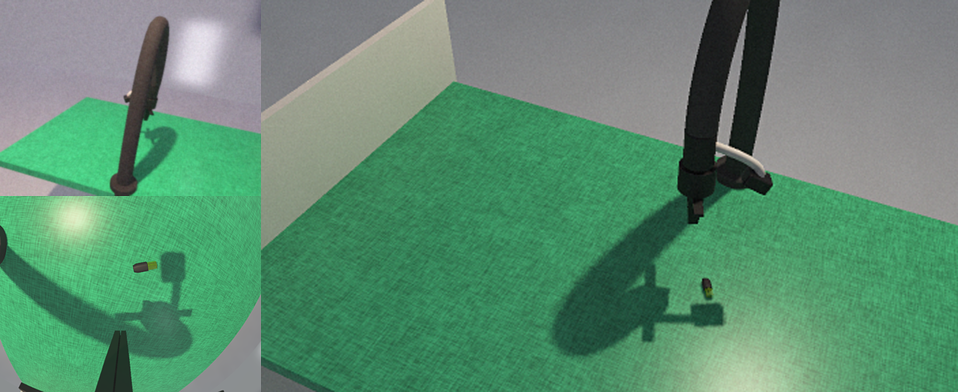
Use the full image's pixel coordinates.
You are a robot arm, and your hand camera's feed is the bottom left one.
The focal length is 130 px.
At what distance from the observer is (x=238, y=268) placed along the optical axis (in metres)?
0.223

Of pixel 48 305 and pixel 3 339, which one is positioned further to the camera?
pixel 3 339

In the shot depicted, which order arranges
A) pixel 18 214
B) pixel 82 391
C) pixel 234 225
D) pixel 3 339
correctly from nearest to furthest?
1. pixel 18 214
2. pixel 234 225
3. pixel 3 339
4. pixel 82 391

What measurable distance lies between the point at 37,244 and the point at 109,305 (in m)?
0.172

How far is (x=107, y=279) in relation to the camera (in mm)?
208

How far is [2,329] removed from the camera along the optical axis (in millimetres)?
232

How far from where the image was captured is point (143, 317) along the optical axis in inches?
9.74

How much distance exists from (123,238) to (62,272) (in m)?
0.116

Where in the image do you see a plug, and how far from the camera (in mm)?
[144,266], 193 mm

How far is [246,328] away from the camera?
5.548 feet

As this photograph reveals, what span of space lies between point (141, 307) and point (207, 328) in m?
0.203

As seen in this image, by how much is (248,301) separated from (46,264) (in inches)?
20.29

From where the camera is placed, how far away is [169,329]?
0.885ft

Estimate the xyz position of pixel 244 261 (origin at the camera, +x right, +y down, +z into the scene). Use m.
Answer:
(0.278, -0.079, 0.217)

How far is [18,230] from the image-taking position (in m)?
0.148

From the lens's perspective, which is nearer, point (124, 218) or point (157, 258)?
point (124, 218)

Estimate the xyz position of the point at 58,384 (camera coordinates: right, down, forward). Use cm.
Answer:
(-27.7, 34.8, 35.6)

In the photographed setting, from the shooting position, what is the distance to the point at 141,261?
0.201 metres
